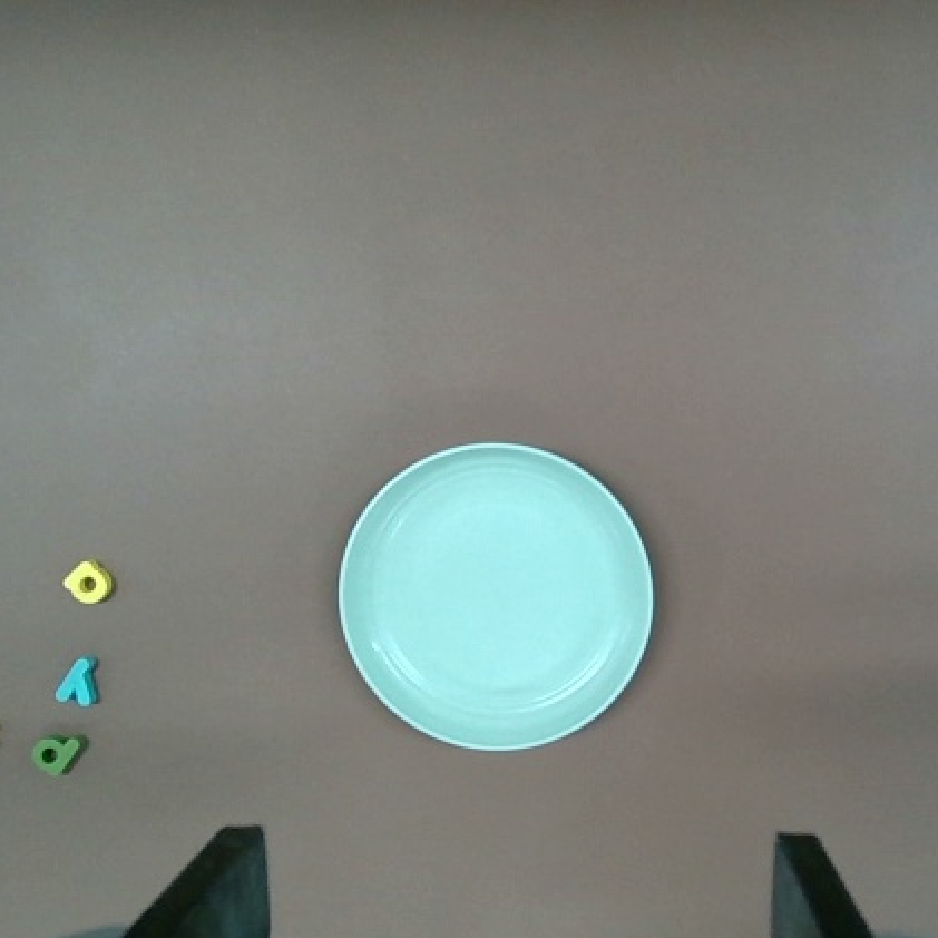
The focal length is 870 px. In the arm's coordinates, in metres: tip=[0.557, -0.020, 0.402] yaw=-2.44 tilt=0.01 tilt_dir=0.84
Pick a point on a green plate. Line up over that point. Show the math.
Green plate: at (500, 595)
Spot straight below the gripper: (570, 557)
Offset right in the image ≈ -0.048 m
Offset up in the image ≈ -0.025 m
Image right, in the arm's axes = (cos(yaw), sin(yaw)) = (cos(-2.44), sin(-2.44)) = (-0.764, -0.645)
Image up, in the arm's axes = (-sin(yaw), cos(yaw)) = (0.645, -0.764)
Move = offset right × image right + offset up × image up = -0.048 × (-0.764, -0.645) + (-0.025) × (0.645, -0.764) = (0.021, 0.050) m
Target = tip + move = (0.557, -0.020) + (0.021, 0.050) = (0.578, 0.030) m
Distance to move = √(0.021² + 0.050²) = 0.054 m
Lined up to begin with (within 0.02 m)? 0.054 ≥ 0.02, so no
